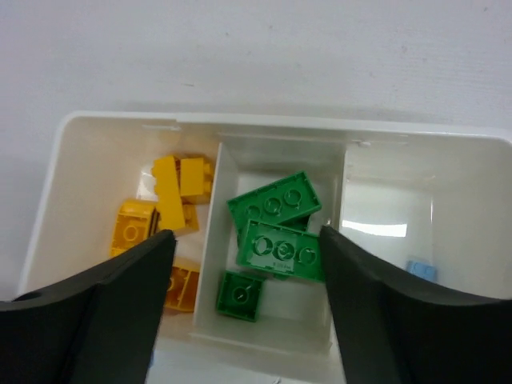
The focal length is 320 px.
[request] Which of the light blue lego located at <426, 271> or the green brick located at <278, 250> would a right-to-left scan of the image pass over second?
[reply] The green brick
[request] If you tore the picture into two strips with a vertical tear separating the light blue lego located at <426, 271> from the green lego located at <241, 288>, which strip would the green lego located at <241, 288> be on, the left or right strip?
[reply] Left
